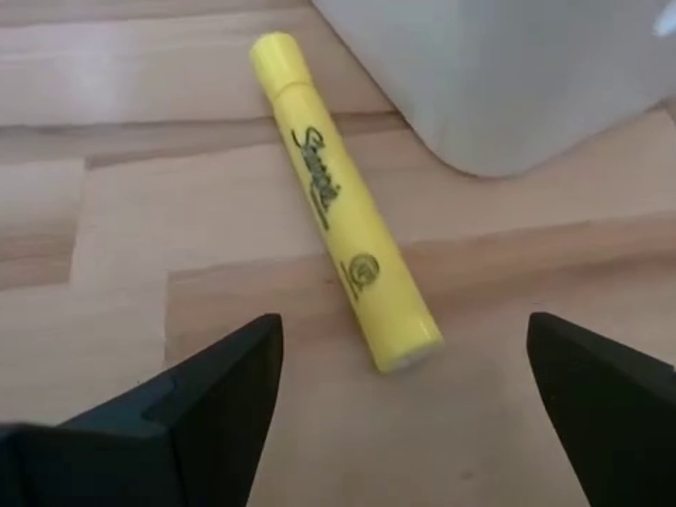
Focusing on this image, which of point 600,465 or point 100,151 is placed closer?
point 600,465

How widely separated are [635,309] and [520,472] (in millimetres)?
57

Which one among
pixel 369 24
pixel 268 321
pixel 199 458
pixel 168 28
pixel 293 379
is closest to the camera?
pixel 199 458

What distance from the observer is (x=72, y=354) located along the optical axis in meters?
0.128

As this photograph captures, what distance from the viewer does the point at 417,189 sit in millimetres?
144

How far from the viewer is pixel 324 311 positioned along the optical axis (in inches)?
5.09

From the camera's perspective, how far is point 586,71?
10.9 cm

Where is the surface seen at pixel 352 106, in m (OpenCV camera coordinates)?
(0.005, -0.051, 0.160)

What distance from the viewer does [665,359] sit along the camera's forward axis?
0.387 feet

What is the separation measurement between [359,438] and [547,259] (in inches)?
2.93

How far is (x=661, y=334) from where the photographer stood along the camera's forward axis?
0.396 feet

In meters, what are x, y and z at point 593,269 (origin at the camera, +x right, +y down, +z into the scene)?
(0.076, 0.005, 0.130)

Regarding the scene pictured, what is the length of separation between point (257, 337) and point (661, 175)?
13.8 centimetres

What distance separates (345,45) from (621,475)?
0.159 metres

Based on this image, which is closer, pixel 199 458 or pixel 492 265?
pixel 199 458

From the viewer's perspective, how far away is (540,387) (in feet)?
0.318

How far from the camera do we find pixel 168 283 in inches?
5.33

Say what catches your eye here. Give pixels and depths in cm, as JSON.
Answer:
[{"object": "loose yellow marker", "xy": [335, 197], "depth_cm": 13.0}]
